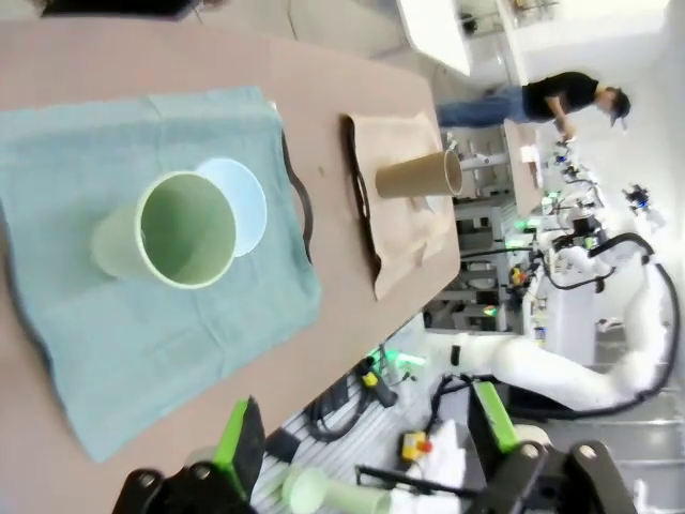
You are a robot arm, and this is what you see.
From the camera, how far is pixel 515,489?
Approximately 73 millimetres.

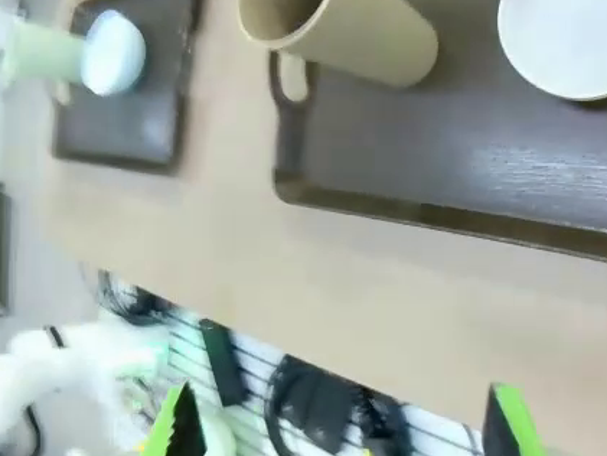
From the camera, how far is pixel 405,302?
Approximately 449 millimetres.

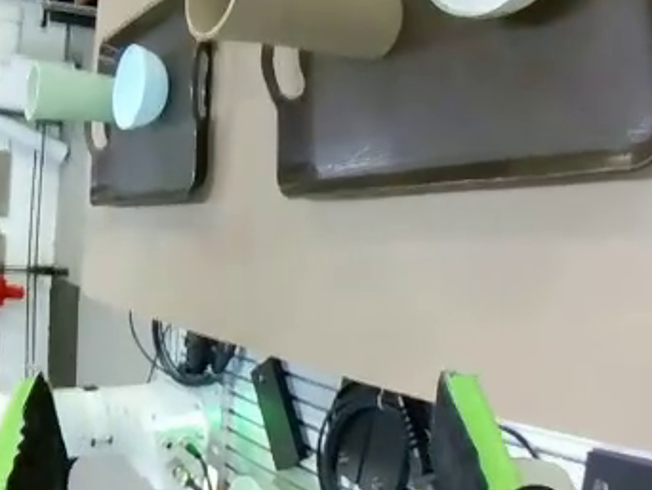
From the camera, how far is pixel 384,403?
Approximately 750 millimetres.

